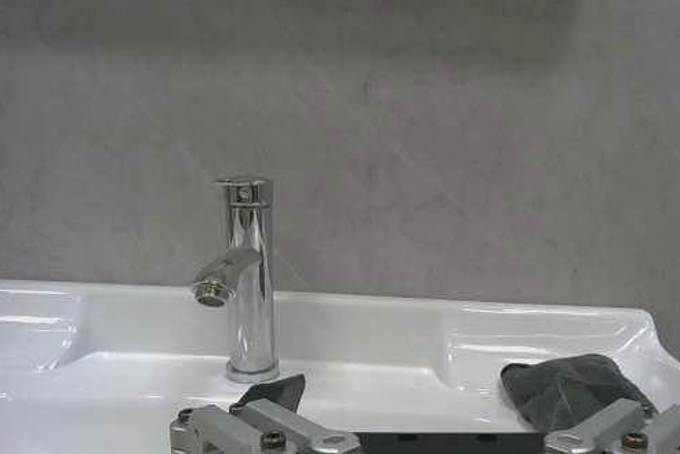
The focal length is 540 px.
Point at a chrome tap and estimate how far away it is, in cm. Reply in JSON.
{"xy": [218, 286], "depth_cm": 39.6}
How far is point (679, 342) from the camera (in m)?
0.59
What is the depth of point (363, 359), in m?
0.56
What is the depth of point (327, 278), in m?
0.58
